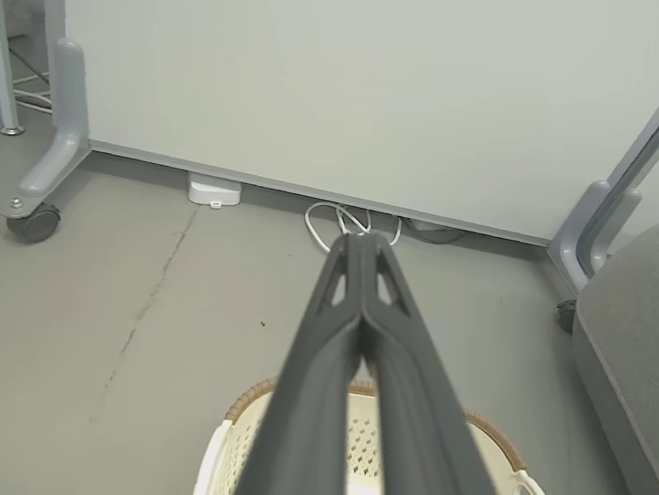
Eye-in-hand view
<question>how much farther is the point at column 458, row 331 compared to the point at column 189, row 360</question>
<answer>5.8 inches</answer>
<question>which one closer to camera, the point at column 75, row 292 or the point at column 402, row 145?</question>
<answer>the point at column 75, row 292</answer>
<question>how far away is the point at column 158, row 204 from the camera in this shot</question>
<answer>32.1 inches</answer>
<question>Can you tell how far the point at column 376, row 80 is from the camera?</question>
<answer>27.3 inches</answer>
<question>Determine the distance from the point at column 458, row 331 to the point at column 158, row 204.</question>
<answer>22.5 inches</answer>
<question>Judging from the image, how far is the point at column 75, row 292 from the point at column 471, row 238?</question>
<answer>29.5 inches</answer>
